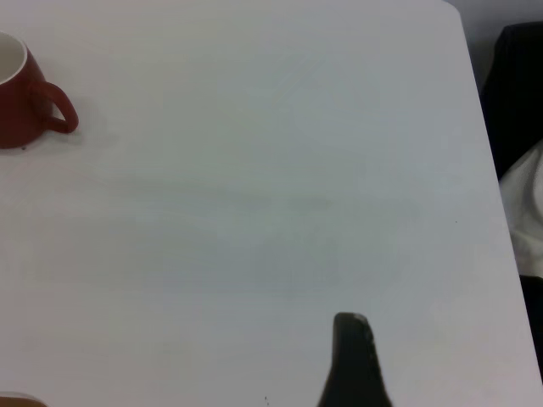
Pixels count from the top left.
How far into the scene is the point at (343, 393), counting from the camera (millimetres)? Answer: 92 mm
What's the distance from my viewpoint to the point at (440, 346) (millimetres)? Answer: 472 mm
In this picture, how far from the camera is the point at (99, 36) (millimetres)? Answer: 624 mm
